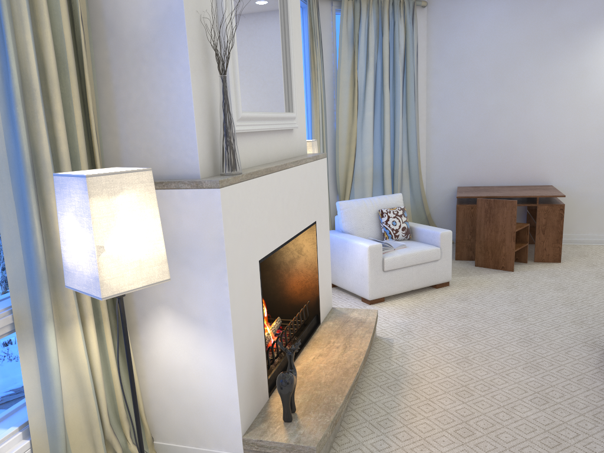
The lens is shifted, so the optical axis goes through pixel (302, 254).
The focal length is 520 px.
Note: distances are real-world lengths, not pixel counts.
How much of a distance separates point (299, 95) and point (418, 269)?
171 centimetres

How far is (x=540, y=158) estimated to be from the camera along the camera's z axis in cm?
517

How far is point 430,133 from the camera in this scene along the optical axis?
541cm

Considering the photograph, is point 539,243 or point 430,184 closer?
point 539,243

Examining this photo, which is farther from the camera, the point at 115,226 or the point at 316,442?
the point at 316,442

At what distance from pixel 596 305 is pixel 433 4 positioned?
327cm

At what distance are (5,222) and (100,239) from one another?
0.38 meters

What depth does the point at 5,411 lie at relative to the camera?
60.7 inches

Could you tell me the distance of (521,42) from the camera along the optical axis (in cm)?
497

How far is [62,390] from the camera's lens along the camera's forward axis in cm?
167

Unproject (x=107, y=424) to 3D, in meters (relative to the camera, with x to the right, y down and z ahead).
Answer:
(-0.66, 0.58, 1.77)

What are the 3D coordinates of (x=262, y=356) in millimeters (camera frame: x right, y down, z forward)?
(-161, 420, 2148)

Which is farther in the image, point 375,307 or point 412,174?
point 412,174

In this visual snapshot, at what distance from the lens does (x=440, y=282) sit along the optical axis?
4.09 meters

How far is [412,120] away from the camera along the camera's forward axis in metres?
5.16

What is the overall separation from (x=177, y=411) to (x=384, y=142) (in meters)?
3.70

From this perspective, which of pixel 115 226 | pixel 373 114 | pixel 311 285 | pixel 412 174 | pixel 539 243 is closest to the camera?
pixel 115 226

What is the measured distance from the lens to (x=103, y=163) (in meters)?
1.83

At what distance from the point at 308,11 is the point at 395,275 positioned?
2188mm

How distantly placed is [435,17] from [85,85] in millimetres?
4367

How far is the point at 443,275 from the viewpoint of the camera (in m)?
4.09

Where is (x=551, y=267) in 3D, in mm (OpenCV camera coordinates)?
(2153, 112, 4512)

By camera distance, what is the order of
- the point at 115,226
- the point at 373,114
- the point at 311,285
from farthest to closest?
the point at 373,114 > the point at 311,285 > the point at 115,226
